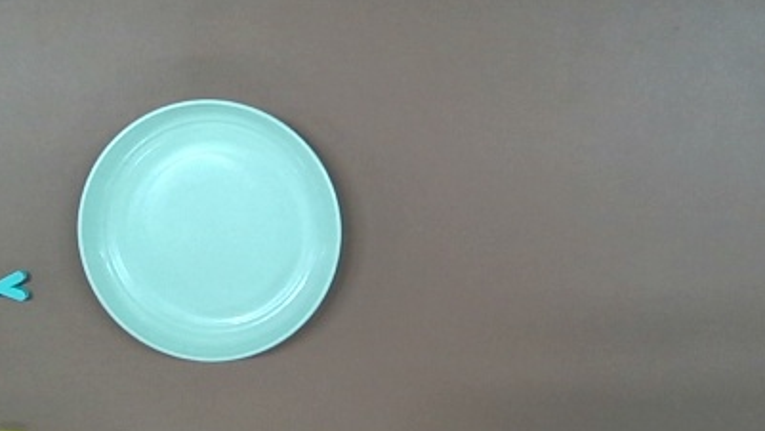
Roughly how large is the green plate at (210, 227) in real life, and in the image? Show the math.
Real size ≈ 20.0 cm
Edges: (77, 230), (342, 230)
Size in the image = 342 - 77 = 265 px
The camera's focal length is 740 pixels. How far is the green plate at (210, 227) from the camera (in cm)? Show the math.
Depth = focal length * real size / size in the image = 740 * 20.0 / 265 = 55.8 cm
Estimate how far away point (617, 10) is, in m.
0.556
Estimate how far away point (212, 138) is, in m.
0.561
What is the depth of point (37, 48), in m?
0.563
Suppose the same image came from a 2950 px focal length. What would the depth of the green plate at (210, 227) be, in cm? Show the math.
Depth = focal length * real size / size in the image = 2950 * 20.0 / 265 = 222.6 cm
